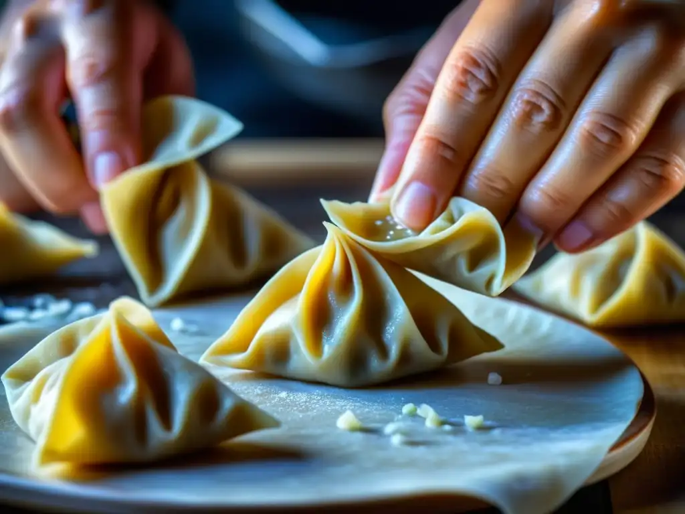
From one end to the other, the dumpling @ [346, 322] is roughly 8.3 cm.
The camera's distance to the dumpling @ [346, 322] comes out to 39.5 cm.
